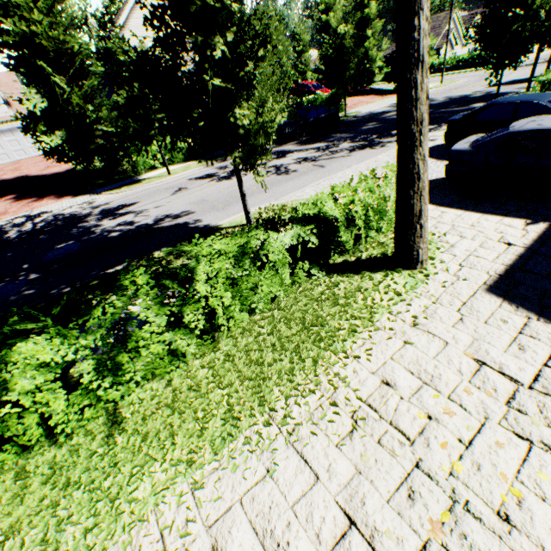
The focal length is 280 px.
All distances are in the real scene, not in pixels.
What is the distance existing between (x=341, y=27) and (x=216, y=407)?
78.4 feet

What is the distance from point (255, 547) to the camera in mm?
2535

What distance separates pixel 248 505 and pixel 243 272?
3089 mm

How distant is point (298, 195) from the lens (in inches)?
385

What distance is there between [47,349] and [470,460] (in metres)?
4.80

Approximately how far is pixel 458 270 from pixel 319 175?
751 cm

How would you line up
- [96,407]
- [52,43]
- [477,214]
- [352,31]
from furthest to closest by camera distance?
[352,31] > [52,43] > [477,214] > [96,407]

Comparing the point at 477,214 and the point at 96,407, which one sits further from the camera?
the point at 477,214

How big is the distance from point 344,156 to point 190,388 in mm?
12456

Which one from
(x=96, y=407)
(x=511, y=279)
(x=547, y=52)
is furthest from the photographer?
(x=547, y=52)

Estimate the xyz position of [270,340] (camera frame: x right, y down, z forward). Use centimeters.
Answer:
(-8, 105, 447)

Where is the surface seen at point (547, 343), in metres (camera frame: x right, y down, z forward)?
(3.60, 0.90, 3.64)

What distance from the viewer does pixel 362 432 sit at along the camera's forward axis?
3.16 metres

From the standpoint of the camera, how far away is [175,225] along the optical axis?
966 cm

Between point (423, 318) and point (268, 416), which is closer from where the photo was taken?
point (268, 416)

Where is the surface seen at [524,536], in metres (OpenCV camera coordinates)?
(2.08, 2.18, 2.30)

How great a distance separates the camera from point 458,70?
4028cm

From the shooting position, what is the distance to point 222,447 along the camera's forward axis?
3.29 m

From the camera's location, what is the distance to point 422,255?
17.0 feet

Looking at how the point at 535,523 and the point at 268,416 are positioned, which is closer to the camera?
the point at 535,523

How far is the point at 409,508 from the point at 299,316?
278 centimetres

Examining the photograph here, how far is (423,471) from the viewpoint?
2773 mm

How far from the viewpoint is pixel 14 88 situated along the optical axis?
29078 mm
